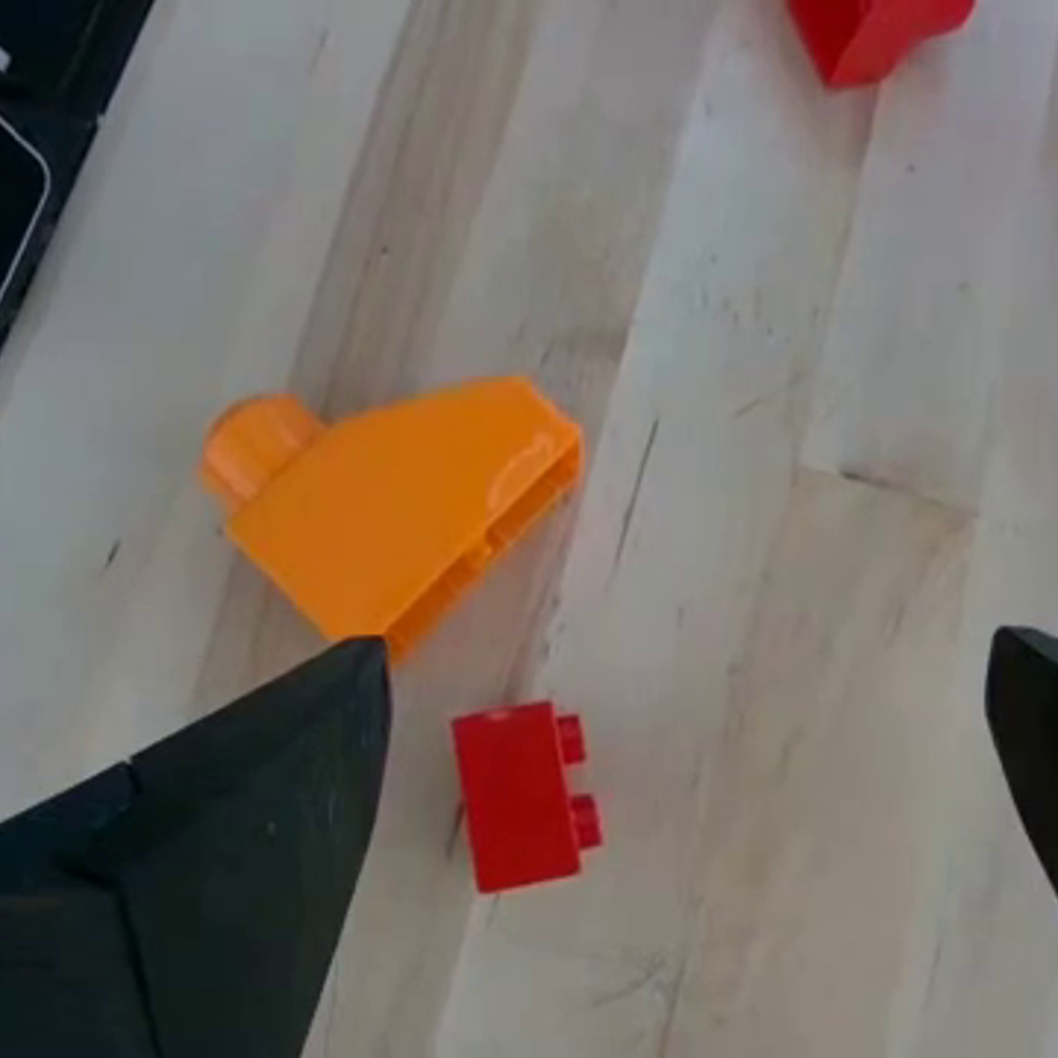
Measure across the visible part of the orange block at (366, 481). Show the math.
Physical span ≈ 5.3 cm
Edges: (270, 578), (463, 385)
Apparent span = √((463 − 270)² + (578 − 385)²) = 273 px
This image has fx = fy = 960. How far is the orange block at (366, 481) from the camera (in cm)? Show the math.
Depth = focal length × physical span / apparent span = 960 × 5.3 / 273 = 18.6 cm
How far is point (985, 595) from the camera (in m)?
0.22
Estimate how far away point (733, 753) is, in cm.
21.0
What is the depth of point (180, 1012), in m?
0.06
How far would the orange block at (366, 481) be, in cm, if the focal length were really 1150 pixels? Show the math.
Depth = focal length × physical span / apparent span = 1150 × 5.3 / 273 = 22.3 cm
